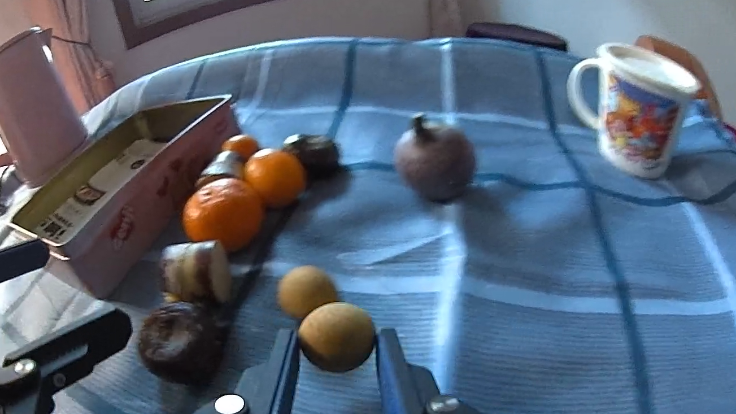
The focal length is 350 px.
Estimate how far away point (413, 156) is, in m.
0.192
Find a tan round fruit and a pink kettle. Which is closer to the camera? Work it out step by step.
Tan round fruit: pixel (337, 335), depth ≈ 11.2 cm
Pink kettle: pixel (57, 134), depth ≈ 36.0 cm
Compare the depths: 11.2 < 36.0
Closer: tan round fruit
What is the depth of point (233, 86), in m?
0.371
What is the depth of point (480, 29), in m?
1.520
